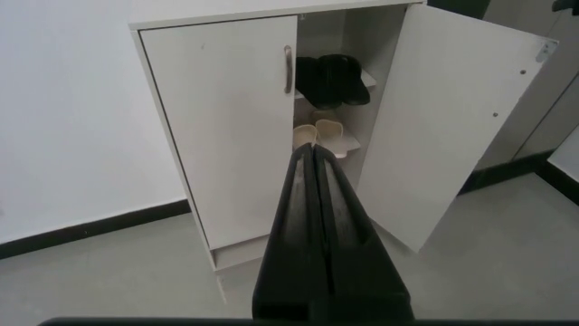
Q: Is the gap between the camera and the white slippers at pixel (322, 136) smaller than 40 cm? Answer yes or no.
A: No.
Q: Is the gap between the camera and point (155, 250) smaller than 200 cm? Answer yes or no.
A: Yes.
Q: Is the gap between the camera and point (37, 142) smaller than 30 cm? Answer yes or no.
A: No.
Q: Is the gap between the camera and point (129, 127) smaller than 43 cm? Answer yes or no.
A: No.
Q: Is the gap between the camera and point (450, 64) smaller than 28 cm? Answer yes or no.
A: No.
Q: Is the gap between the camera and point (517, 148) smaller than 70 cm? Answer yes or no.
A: No.
